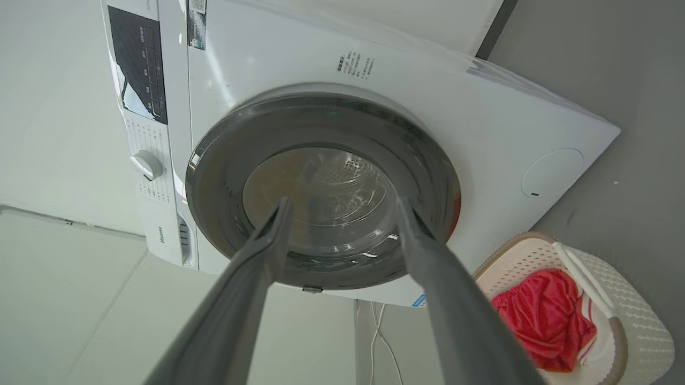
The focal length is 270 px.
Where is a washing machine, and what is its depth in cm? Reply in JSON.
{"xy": [298, 103], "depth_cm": 34.4}
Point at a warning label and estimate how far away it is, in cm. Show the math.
Location: (355, 64)
Opposite edges: (339, 59), (372, 70)
Apparent size = sqrt((372 - 339)**2 + (70 - 59)**2) = 35 px
Real size ~ 4.9 cm
Distance from the camera = focal length * real size / apparent size = 270 * 4.9 / 35 = 37.8 cm
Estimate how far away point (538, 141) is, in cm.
44.3
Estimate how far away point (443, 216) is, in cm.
46.8
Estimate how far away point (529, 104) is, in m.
0.403
